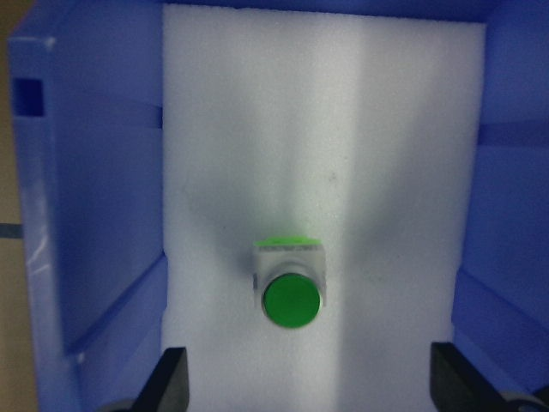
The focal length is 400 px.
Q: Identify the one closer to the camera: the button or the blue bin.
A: the blue bin
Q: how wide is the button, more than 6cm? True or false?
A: false
